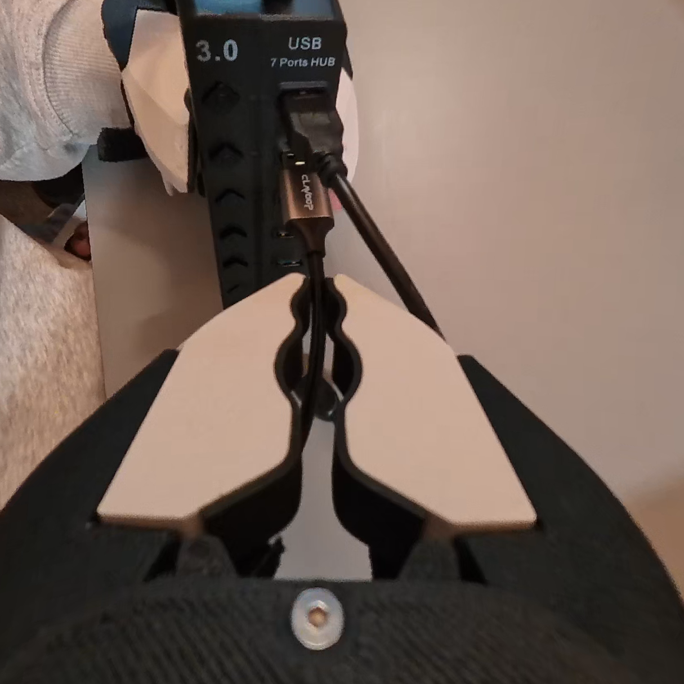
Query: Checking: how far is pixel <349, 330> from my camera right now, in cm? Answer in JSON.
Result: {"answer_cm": 10}
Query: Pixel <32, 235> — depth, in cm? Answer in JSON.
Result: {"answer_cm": 33}
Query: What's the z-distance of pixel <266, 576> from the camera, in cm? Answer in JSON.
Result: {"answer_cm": 25}
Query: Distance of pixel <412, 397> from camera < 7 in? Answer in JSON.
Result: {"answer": true}
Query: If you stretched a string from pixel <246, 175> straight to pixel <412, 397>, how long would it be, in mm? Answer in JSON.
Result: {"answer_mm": 108}
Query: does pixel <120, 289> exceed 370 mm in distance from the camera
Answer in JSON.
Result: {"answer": false}
